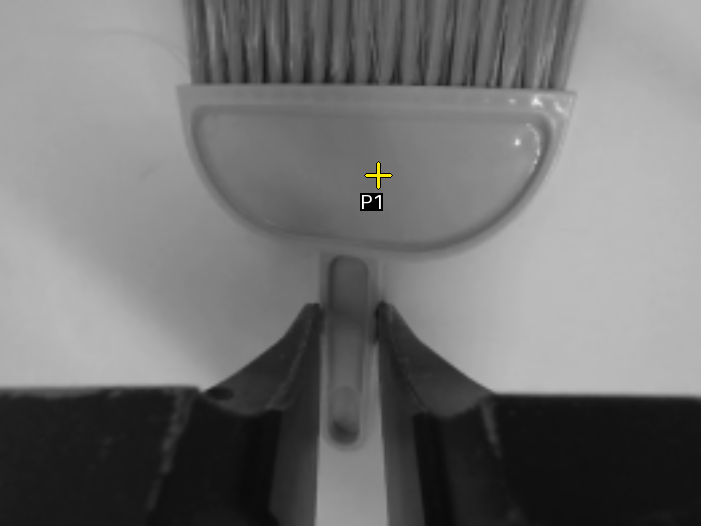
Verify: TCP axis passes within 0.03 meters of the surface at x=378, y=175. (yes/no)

no

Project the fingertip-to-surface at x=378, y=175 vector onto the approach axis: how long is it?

about 0.009 meters

